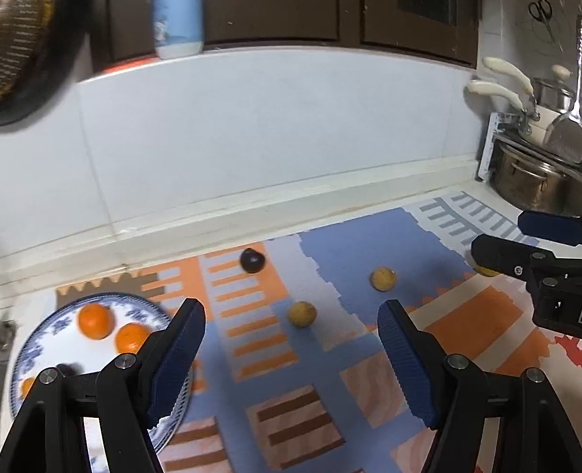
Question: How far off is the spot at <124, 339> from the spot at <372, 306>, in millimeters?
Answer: 248 millimeters.

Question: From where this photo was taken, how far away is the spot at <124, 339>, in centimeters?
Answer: 22 centimeters.

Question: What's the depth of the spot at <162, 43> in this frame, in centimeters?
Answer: 25 centimeters.

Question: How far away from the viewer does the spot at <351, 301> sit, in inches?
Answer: 12 inches.

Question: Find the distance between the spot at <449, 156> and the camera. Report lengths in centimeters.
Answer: 51 centimeters.

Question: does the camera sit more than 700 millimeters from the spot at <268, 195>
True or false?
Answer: False.

